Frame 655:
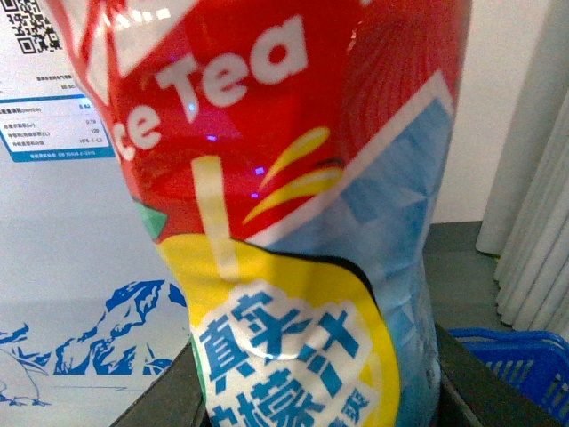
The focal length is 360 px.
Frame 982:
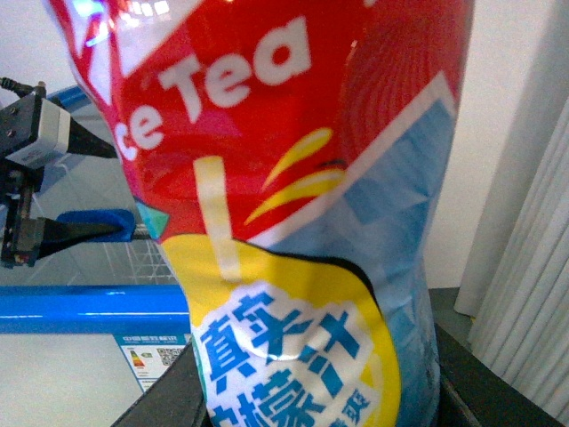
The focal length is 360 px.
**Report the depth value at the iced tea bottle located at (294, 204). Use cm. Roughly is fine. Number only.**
6

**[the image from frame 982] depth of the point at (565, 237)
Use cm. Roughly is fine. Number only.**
58

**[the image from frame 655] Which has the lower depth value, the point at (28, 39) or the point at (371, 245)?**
point at (371, 245)

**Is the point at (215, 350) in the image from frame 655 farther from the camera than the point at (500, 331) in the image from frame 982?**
no

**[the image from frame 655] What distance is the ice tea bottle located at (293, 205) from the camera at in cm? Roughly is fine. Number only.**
5

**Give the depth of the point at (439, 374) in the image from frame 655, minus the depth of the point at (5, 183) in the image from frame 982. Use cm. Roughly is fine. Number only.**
-20

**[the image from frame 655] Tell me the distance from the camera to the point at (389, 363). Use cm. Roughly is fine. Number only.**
6

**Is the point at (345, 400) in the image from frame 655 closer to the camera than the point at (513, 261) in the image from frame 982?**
yes

